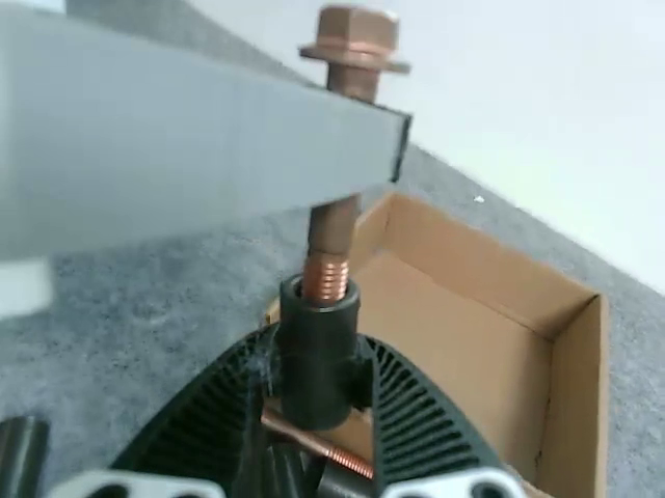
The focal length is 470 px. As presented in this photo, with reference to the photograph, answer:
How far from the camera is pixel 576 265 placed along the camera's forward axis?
41.0 centimetres

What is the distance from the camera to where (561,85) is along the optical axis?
40.1 cm

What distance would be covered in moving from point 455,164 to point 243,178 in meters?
0.45

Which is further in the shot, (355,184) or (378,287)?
(378,287)

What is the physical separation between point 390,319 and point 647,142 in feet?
0.88

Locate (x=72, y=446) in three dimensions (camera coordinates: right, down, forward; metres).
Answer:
(-0.110, 0.080, 0.189)

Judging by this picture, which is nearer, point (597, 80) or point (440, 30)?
point (597, 80)

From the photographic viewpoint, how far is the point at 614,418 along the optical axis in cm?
28.4

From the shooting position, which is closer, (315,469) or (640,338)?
(315,469)

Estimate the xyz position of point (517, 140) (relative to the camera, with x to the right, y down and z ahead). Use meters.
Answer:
(0.163, -0.102, 0.440)

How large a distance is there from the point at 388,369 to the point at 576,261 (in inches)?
14.28

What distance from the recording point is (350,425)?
0.684 feet

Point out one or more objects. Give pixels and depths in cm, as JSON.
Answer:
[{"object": "dark sleeve", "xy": [15, 448], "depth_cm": 16.9}, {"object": "black sleeve", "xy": [316, 353], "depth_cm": 10.7}]

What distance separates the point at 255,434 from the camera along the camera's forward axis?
93 millimetres

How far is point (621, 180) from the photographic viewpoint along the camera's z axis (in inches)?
15.75

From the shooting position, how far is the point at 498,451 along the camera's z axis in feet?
0.80

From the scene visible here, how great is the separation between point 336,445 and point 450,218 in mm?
163

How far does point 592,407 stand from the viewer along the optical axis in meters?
0.22
